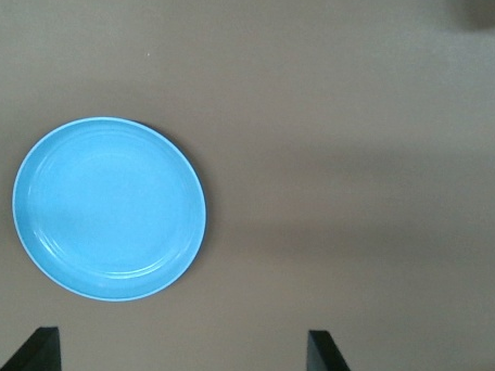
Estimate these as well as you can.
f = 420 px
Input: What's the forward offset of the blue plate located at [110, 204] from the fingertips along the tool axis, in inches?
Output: 11.5 in
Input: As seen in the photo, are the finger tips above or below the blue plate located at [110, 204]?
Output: Below
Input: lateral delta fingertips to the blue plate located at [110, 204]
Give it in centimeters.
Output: Left: 10.0 cm
